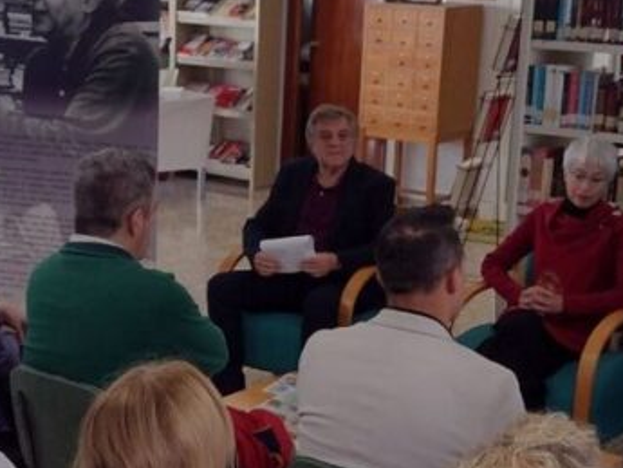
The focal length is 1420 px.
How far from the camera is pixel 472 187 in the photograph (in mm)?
9795

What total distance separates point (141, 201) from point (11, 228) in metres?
1.83

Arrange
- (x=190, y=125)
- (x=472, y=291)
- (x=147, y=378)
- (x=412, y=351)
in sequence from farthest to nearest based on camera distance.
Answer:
(x=190, y=125), (x=472, y=291), (x=412, y=351), (x=147, y=378)

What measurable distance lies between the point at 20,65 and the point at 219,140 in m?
6.01

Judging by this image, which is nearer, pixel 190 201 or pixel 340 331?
pixel 340 331

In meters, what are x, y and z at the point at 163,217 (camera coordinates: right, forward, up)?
(-1.01, 9.65, 0.11)

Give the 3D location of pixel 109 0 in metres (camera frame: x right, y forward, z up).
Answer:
(-0.77, 5.40, 0.89)

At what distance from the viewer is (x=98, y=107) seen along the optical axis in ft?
17.9

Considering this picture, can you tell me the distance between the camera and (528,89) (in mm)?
5921

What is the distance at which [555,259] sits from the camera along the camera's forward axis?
16.6 feet

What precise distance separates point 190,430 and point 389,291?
1.12m

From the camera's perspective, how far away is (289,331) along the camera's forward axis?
5337 millimetres

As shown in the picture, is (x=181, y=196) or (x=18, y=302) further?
(x=181, y=196)

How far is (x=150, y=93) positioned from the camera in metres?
5.51

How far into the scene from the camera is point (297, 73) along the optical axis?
10.9 m

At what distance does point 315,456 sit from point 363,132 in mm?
6881

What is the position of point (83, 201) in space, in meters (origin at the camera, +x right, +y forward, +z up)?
(-0.60, 3.74, 0.09)

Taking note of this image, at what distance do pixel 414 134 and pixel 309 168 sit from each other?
416cm

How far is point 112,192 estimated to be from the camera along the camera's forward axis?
146 inches

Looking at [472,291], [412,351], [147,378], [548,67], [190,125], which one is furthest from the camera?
[190,125]

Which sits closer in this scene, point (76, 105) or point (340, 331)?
point (340, 331)

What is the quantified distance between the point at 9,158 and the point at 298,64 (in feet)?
18.4

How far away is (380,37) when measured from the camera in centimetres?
971
